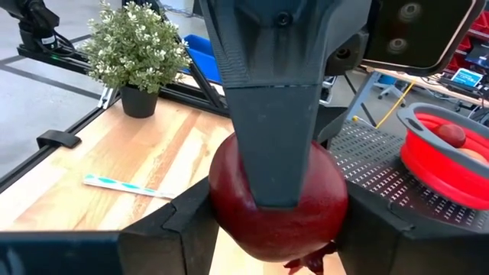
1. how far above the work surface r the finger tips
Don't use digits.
two hundred sixty-two millimetres
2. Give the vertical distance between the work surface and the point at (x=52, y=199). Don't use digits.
zero millimetres
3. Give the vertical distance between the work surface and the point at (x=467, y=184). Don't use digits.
one hundred eighty-nine millimetres
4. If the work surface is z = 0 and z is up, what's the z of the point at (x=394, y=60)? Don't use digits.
three hundred fourteen millimetres
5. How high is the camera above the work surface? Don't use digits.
three hundred thirty-six millimetres
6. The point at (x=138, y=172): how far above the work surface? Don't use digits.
zero millimetres
